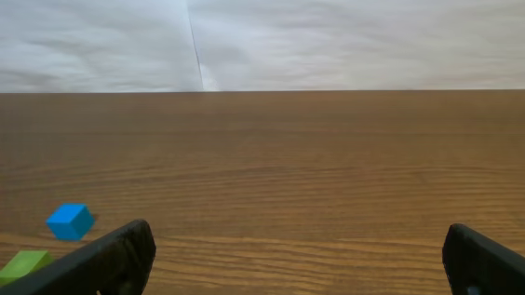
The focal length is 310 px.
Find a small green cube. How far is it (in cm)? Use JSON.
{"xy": [30, 261], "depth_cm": 26.5}
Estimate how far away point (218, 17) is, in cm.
56.6
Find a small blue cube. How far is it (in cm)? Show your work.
Location: (71, 221)
Opposite edges: (58, 208), (84, 234)
Size in pixels = √((84 − 58)² + (234 − 208)²) = 37 px
Actual size ≈ 3.9 cm
Distance from the camera = focal length × actual size ÷ size in pixels = 310 × 3.9 ÷ 37 = 32.7 cm
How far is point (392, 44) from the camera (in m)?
0.576
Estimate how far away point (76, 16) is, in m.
0.579
